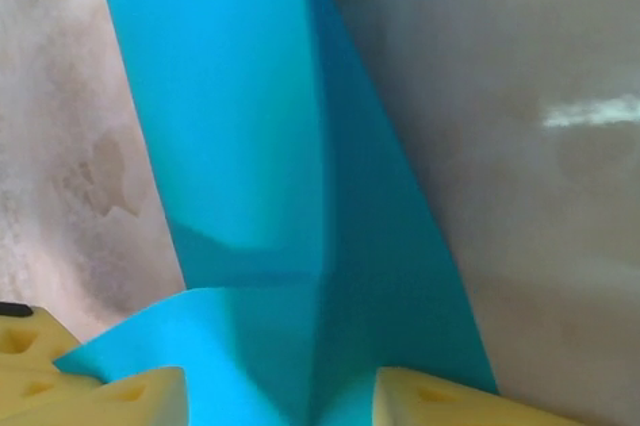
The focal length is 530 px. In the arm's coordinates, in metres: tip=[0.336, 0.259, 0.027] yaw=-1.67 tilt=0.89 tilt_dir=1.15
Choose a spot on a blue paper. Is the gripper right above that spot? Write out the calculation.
Blue paper: at (313, 253)
Where the gripper would land: (330, 368)
Offset right in the image ≈ -0.006 m
Offset up in the image ≈ 0.021 m
Image right, in the arm's axes = (cos(yaw), sin(yaw)) = (cos(-1.67), sin(-1.67)) = (-0.099, -0.995)
Image up, in the arm's axes = (-sin(yaw), cos(yaw)) = (0.995, -0.099)
Move = offset right × image right + offset up × image up = -0.006 × (-0.099, -0.995) + 0.021 × (0.995, -0.099) = (0.021, 0.004) m
Goal = tip + move = (0.336, 0.259) + (0.021, 0.004) = (0.357, 0.263) m
Length of the move = √(0.021² + 0.004²) = 0.021 m
Lined up (within 0.02 m)? 0.021 ≥ 0.02, so no
